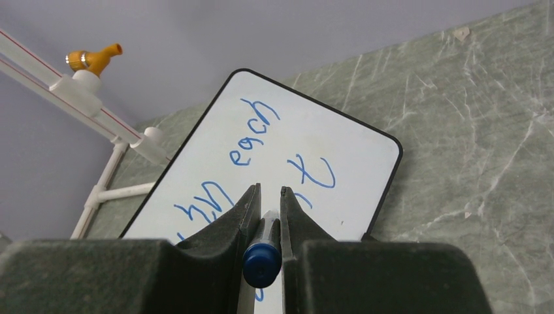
| larger camera distance point [8, 222] or point [321, 173] | point [8, 222] |
| Distance (point [321, 173], point [205, 33]) | 44.8 centimeters |
| point [204, 136] camera range | 42.9 centimeters |
| point [204, 136]–point [468, 131] distance | 40.0 centimeters |
| point [468, 131] distance from lens | 42.8 centimeters |
